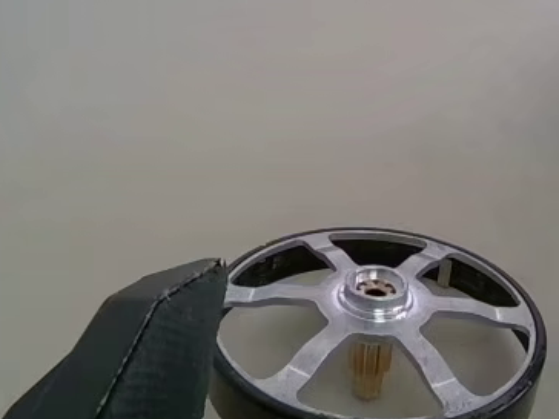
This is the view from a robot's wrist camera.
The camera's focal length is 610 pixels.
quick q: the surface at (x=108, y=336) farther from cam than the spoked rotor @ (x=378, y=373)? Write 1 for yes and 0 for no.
0
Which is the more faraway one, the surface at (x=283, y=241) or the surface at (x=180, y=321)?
The surface at (x=283, y=241)
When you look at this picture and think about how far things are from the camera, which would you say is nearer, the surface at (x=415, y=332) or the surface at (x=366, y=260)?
The surface at (x=415, y=332)
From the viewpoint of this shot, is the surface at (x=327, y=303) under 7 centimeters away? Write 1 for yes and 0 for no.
0
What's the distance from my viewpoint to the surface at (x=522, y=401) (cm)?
12.3 centimeters
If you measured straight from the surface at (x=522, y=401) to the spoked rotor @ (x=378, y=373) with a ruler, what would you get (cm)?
3.6 centimeters
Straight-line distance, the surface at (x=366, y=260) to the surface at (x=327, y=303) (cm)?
2.9 centimeters
